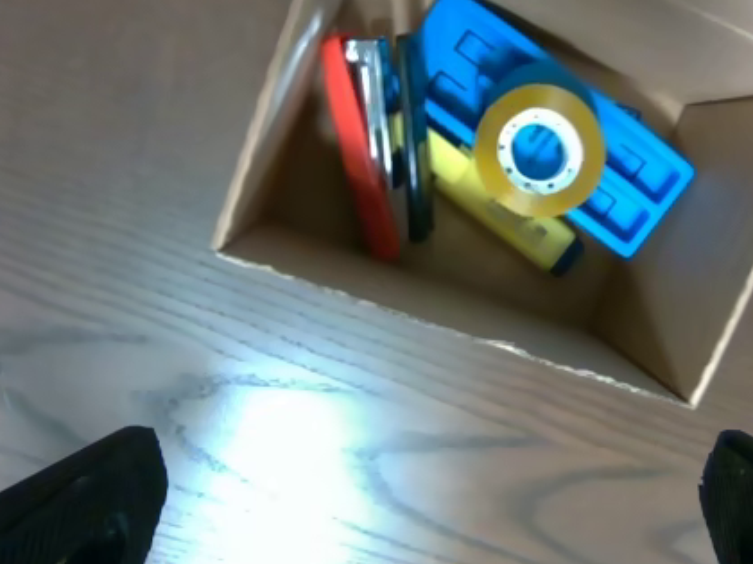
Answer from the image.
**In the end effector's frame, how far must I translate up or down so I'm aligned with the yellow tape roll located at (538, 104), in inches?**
Go 1 in up.

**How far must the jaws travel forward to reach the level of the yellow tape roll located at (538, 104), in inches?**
That'd be 7 in.

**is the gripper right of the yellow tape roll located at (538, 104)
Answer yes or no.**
No

